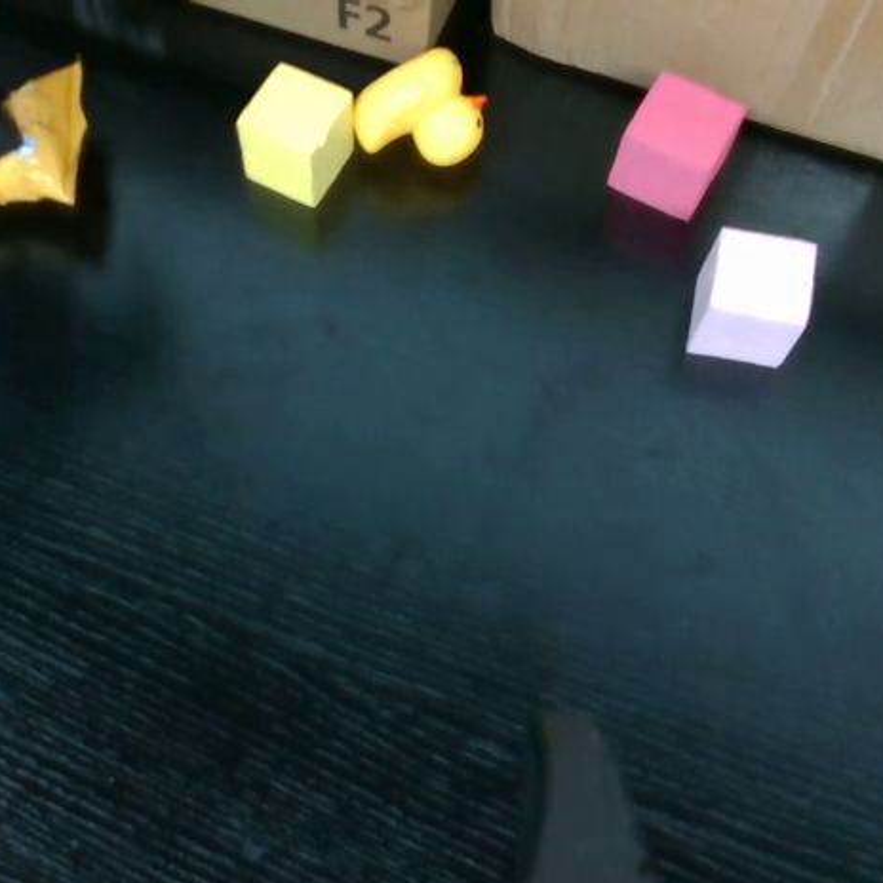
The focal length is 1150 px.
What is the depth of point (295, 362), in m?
0.47
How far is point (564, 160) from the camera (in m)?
0.51
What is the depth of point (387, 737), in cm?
41.4
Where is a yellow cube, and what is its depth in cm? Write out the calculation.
Location: (292, 132)
Endpoints: (268, 189), (323, 79)
Size in the image = sqrt((323 - 268)**2 + (189 - 79)**2) = 123 px
True size ~ 5.2 cm
Depth = focal length * true size / size in the image = 1150 * 5.2 / 123 = 48.6 cm
